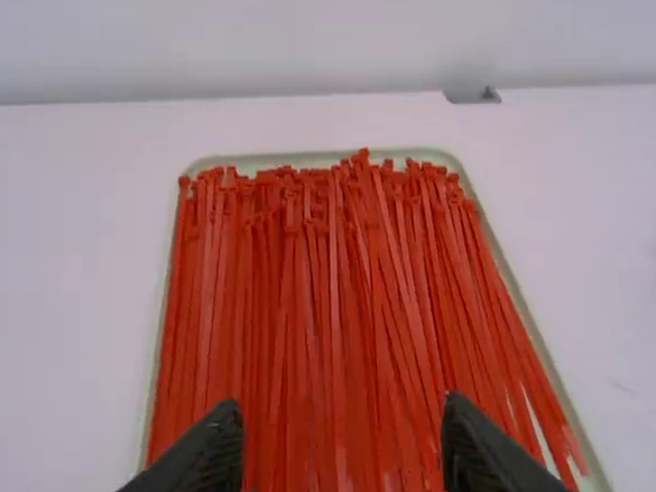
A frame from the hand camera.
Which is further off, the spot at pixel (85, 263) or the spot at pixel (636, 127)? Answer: the spot at pixel (636, 127)
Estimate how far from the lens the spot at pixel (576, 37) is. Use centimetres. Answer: 52 cm
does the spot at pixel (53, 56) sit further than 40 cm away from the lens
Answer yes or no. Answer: yes
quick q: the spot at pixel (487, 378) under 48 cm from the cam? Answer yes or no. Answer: yes
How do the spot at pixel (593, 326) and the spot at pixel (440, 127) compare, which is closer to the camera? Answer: the spot at pixel (593, 326)
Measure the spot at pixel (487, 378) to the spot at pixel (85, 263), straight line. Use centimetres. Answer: 30 cm
